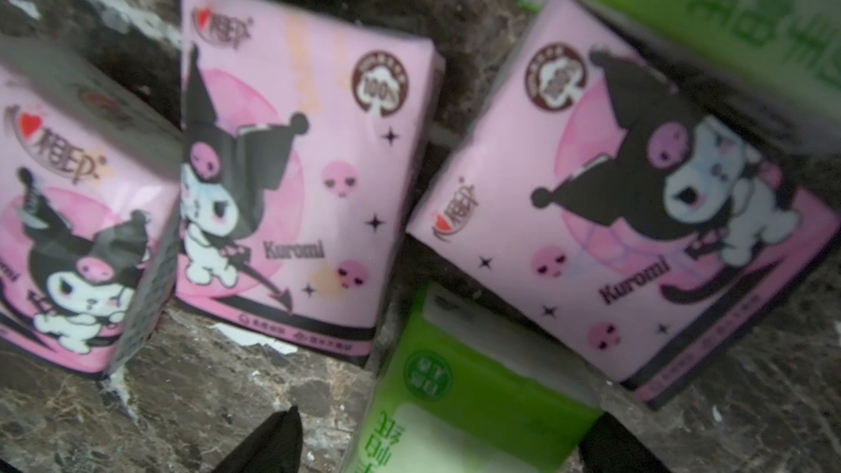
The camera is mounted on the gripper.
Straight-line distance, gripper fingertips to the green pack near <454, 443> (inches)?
approximately 0.4 inches
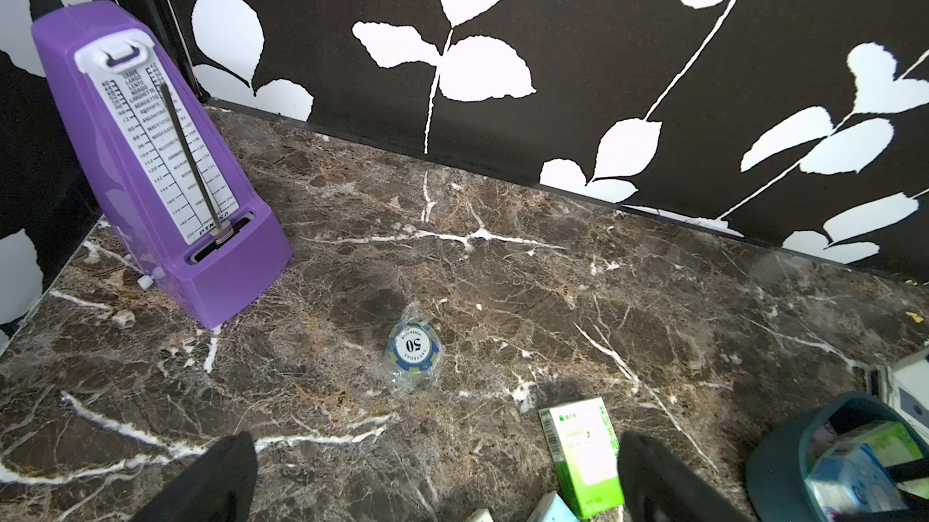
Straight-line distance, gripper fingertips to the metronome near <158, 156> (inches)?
approximately 9.0 inches
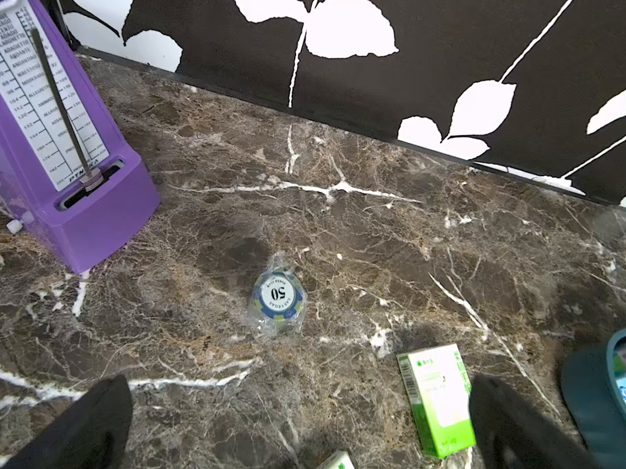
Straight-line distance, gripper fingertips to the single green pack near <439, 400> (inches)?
approximately 9.4 inches
